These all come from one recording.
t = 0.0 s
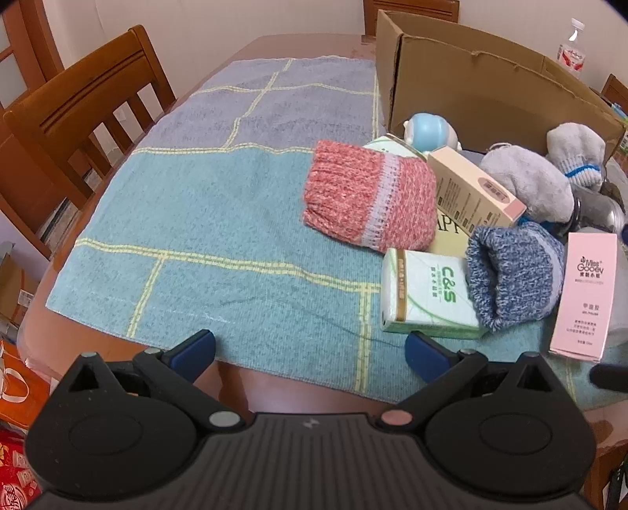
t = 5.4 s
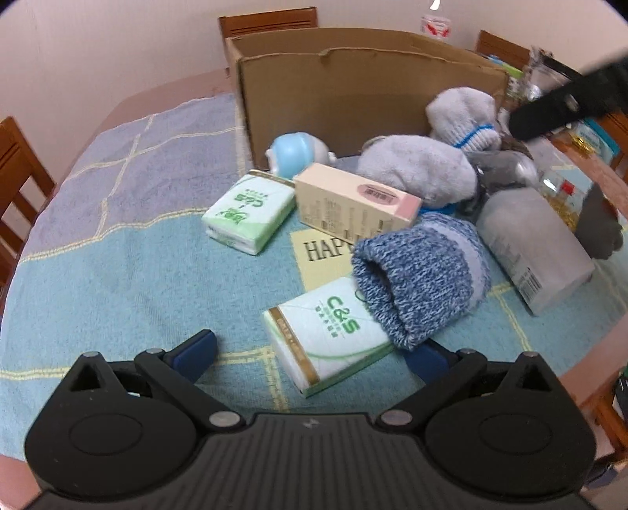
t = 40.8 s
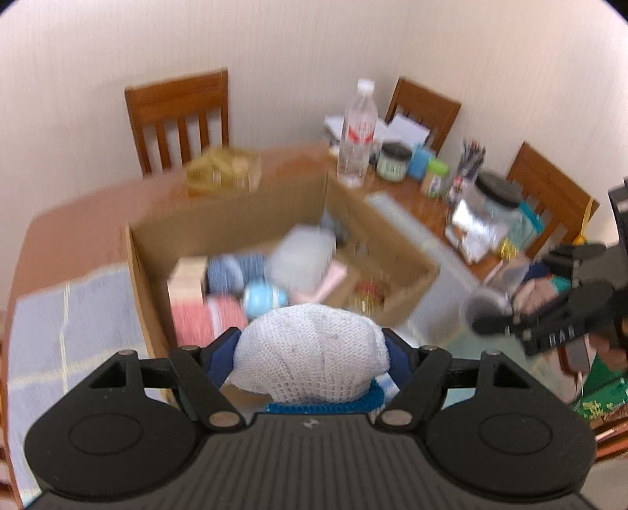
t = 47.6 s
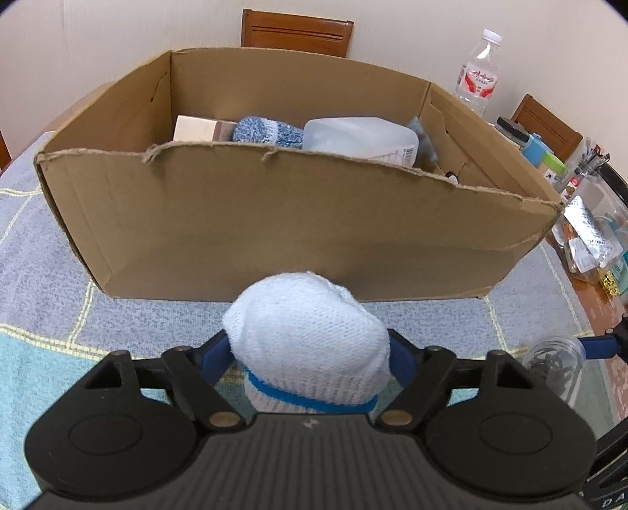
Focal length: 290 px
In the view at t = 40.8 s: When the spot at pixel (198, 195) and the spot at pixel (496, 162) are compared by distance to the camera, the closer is the spot at pixel (198, 195).
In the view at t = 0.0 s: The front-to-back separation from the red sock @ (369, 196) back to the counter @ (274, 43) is 13.4 inches.
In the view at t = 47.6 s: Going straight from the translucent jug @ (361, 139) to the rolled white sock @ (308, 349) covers 6.1 inches.
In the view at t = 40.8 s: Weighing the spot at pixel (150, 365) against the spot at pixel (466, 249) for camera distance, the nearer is the spot at pixel (150, 365).
